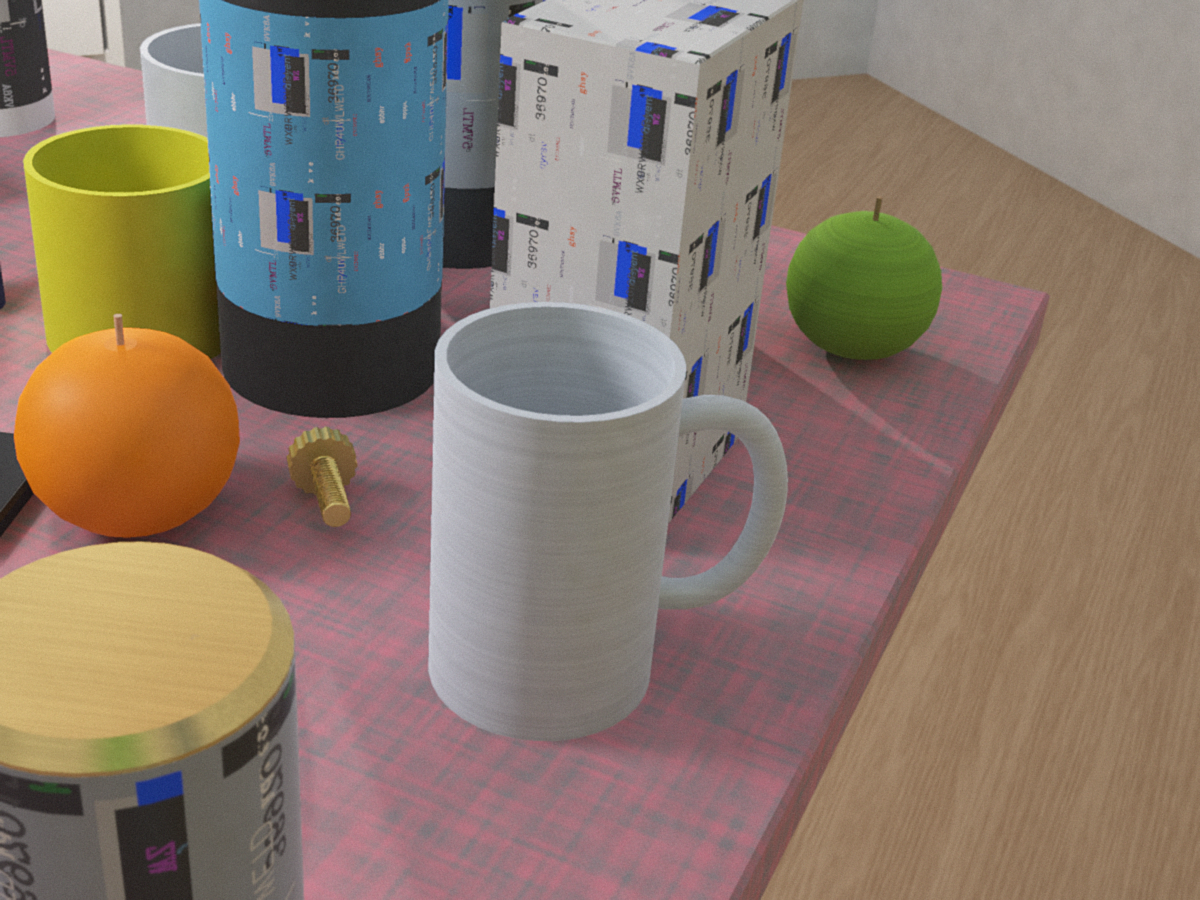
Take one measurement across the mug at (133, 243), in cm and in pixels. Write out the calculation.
Actual size ≈ 6.7 cm
Opposite edges: (35, 250), (213, 239)
Size in pixels = √((213 - 35)² + (250 - 239)²) = 178 px
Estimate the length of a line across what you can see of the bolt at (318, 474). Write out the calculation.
Actual size ≈ 2.2 cm
Opposite edges: (289, 471), (350, 479)
Size in pixels = √((350 - 289)² + (479 - 471)²) = 62 px
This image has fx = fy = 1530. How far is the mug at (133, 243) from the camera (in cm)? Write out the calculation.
Depth = focal length · actual size / size in pixels = 1530 · 6.7 / 178 = 57.6 cm
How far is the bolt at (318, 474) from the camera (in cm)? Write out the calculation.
Depth = focal length · actual size / size in pixels = 1530 · 2.2 / 62 = 54.3 cm
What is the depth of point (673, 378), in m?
0.41
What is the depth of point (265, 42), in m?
0.52
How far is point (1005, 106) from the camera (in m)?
3.58
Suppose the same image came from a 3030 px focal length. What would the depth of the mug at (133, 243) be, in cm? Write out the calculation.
Depth = focal length · actual size / size in pixels = 3030 · 6.7 / 178 = 114.1 cm
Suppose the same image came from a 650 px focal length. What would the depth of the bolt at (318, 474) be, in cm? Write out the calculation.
Depth = focal length · actual size / size in pixels = 650 · 2.2 / 62 = 23.1 cm
